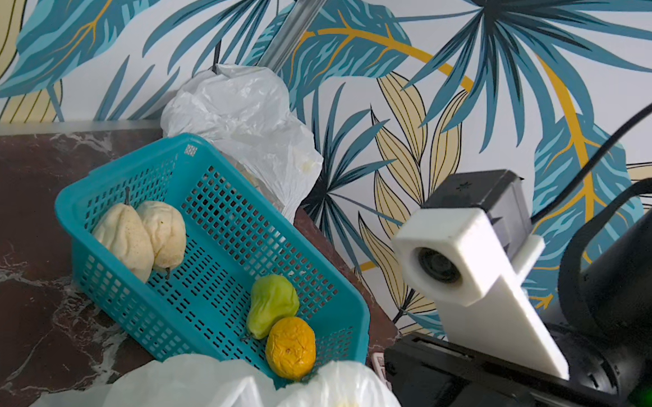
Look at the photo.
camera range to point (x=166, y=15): 0.556 m
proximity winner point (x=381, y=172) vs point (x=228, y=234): point (x=228, y=234)
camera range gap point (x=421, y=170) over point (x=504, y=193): 0.631 m
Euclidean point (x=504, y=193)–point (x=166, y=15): 0.564 m
